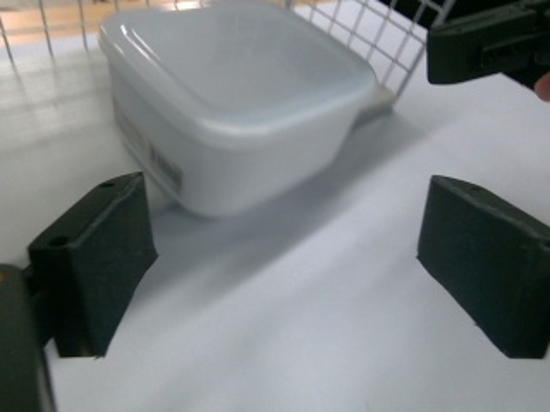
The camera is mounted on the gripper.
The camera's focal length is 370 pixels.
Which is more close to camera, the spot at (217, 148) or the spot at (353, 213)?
the spot at (217, 148)

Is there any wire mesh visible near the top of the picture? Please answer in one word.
Yes

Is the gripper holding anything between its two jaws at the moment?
No, there is nothing between the gripper's jaws.

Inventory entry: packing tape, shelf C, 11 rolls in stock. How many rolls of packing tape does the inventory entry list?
The entry lists 11 rolls of packing tape.

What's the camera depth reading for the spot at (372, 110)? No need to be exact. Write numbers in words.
thirty-two centimetres

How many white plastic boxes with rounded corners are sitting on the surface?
There is one white plastic box.

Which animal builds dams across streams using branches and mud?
Beavers build dams across streams using branches and mud.

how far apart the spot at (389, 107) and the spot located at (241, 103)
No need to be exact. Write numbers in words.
twenty-one centimetres

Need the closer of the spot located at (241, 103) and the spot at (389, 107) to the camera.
the spot located at (241, 103)

